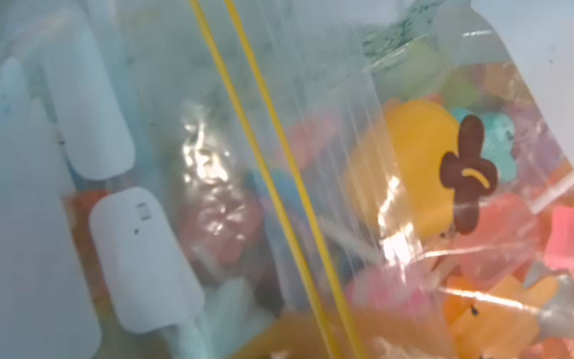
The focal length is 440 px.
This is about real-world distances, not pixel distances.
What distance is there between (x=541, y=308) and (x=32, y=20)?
14.8cm

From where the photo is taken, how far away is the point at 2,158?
0.310 feet

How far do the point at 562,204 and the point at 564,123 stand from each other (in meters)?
0.019

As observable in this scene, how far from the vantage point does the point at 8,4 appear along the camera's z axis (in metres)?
0.125

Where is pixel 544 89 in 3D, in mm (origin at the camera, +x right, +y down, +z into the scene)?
(59, -19, 89)

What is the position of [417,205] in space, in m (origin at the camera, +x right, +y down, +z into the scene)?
(0.029, 0.005, 0.093)

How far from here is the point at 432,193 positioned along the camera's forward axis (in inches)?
3.65

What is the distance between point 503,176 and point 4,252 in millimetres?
103

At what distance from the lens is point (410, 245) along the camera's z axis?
0.094m

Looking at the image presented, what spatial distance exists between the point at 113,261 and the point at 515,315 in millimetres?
90

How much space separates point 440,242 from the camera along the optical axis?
3.71 inches

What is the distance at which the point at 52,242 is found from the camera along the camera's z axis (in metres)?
0.096

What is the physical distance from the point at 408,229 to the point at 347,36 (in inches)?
2.06

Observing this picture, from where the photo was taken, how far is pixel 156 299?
0.098 metres

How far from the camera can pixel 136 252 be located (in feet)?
0.317

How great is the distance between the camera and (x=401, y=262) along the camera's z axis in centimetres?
9.5

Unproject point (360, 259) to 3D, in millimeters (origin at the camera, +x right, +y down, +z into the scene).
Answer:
(17, 16, 96)
